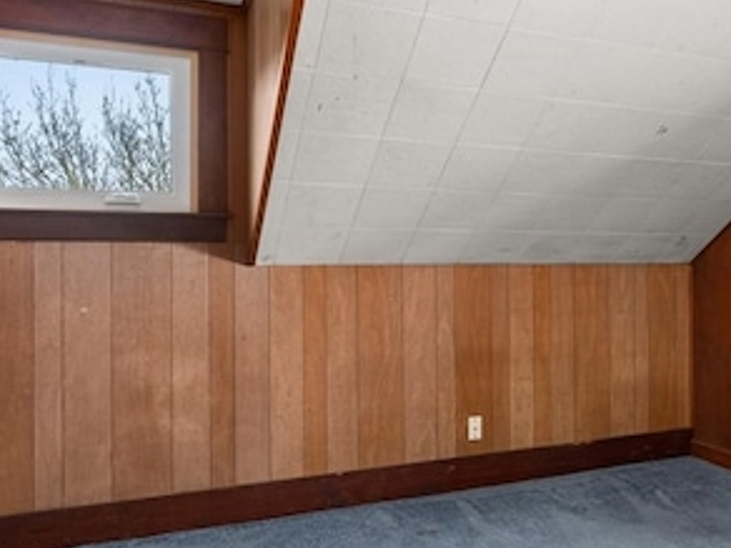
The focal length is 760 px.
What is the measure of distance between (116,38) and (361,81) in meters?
1.29

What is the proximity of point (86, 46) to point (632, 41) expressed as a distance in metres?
2.16

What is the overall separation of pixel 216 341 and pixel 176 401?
29 cm

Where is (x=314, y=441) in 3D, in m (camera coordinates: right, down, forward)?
(-0.20, 0.75, 3.54)

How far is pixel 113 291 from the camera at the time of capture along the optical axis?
11.0 feet

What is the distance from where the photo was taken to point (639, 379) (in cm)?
398

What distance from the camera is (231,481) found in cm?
345

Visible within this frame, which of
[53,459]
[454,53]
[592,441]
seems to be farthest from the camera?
[592,441]

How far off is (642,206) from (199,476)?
231 centimetres

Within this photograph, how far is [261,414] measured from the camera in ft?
11.4

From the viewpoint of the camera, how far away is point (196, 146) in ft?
11.4

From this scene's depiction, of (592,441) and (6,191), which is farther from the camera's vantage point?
(592,441)

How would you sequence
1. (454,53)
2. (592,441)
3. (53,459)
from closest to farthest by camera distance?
(454,53)
(53,459)
(592,441)

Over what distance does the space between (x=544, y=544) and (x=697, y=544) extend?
1.95 ft

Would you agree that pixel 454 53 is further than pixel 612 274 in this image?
No

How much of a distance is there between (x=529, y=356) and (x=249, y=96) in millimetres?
1801

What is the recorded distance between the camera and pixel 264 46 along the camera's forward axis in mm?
2965

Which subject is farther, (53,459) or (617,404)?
(617,404)

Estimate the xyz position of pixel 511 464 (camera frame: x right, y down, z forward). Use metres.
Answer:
(0.74, 0.95, 3.76)

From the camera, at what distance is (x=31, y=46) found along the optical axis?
3.30 m

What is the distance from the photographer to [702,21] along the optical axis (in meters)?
2.48

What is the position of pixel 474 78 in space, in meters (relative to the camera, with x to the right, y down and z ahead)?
(0.38, -0.67, 2.61)

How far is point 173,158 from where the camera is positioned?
3475mm
